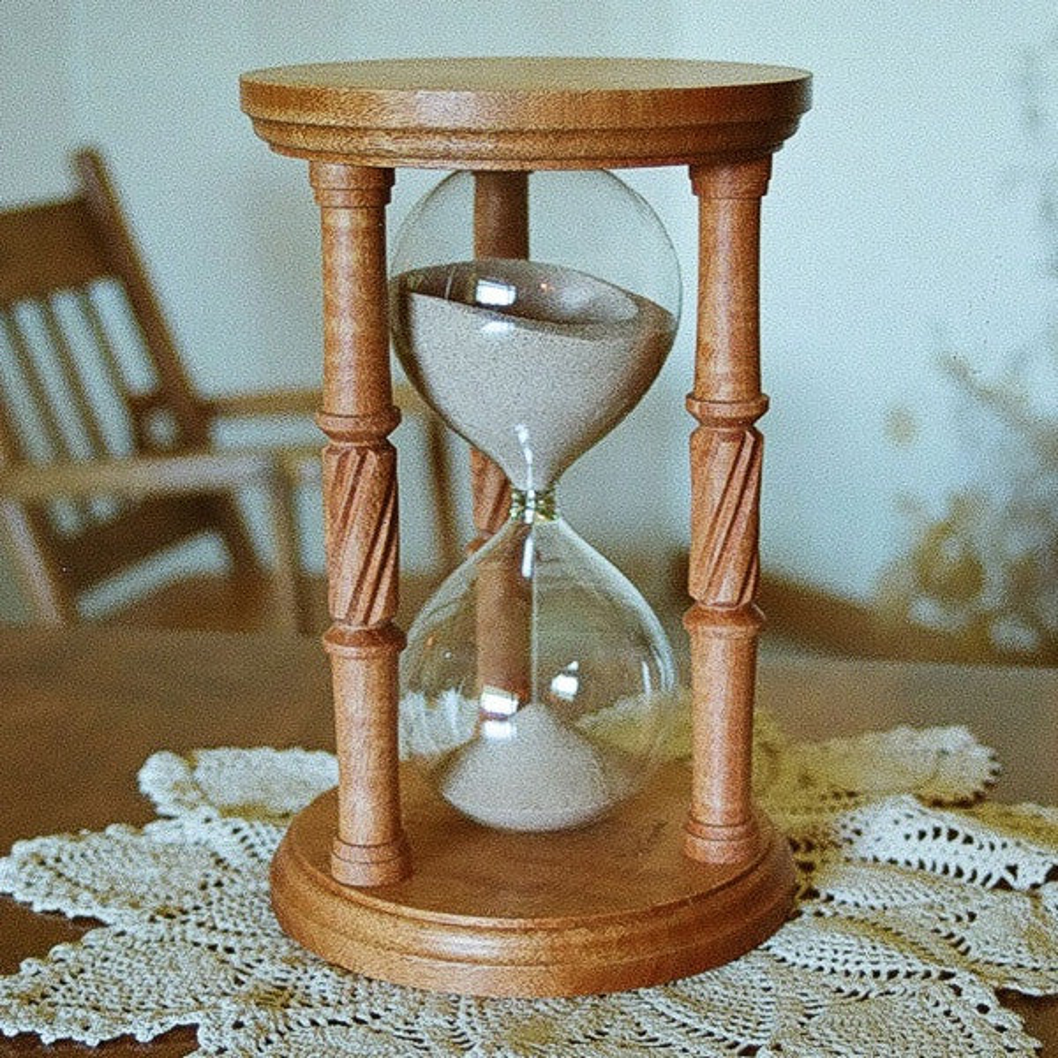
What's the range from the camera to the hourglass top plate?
~77.1 cm
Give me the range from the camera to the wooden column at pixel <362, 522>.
~82.1 cm
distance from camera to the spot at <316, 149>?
~79.7 cm
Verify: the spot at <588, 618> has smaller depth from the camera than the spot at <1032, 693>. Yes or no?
yes
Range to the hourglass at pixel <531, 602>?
~88.2 cm
